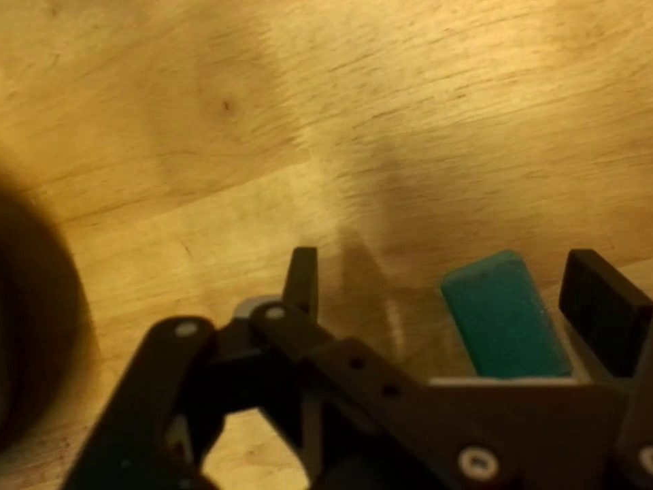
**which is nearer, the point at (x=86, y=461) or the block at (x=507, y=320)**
the point at (x=86, y=461)

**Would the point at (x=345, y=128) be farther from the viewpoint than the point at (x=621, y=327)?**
yes

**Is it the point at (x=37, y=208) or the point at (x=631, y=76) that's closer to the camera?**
the point at (x=631, y=76)

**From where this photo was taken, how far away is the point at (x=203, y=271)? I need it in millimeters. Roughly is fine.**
~217 mm

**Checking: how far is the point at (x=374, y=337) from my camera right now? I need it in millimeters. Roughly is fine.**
~198 mm

